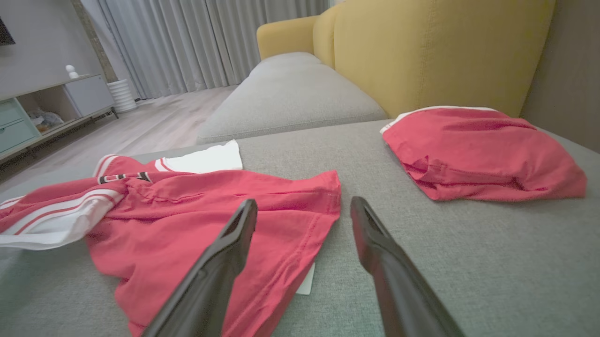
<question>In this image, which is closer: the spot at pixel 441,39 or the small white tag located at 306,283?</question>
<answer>the small white tag located at 306,283</answer>
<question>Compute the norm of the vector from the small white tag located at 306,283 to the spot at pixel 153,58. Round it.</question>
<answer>4.25m</answer>
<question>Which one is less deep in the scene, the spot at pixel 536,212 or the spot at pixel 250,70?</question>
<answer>the spot at pixel 536,212</answer>
